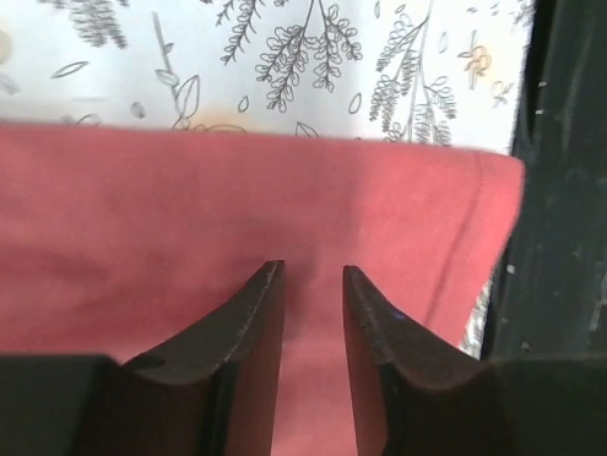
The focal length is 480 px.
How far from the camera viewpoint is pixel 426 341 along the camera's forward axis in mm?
86

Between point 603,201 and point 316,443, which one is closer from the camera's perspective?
point 316,443

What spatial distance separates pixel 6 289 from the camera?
129 mm

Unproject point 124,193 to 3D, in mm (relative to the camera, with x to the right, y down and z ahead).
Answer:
(-49, -10, 133)

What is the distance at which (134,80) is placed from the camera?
0.424 feet

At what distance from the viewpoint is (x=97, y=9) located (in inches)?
4.72

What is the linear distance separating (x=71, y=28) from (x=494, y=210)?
0.146 m

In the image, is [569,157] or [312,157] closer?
[312,157]

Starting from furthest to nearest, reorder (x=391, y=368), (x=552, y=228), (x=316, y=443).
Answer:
(x=552, y=228) → (x=316, y=443) → (x=391, y=368)

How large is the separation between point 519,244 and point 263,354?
0.495 feet

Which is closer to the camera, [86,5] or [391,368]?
[391,368]

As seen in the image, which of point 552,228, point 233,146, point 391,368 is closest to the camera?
point 391,368

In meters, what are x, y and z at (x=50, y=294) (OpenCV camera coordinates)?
(-0.070, 0.018, 0.134)

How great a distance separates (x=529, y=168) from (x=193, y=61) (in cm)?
14.1

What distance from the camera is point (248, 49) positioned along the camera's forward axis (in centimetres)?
13.6

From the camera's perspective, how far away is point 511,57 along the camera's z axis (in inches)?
6.64

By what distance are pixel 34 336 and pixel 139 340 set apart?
0.028 meters

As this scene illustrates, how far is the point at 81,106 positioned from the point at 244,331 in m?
0.079

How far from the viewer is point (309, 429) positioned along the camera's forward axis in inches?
7.10

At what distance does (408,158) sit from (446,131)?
2.1 centimetres

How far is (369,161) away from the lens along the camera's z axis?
158 millimetres

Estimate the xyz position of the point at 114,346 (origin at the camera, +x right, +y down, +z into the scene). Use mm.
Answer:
(-56, 35, 146)

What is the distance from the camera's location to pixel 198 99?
0.137 m
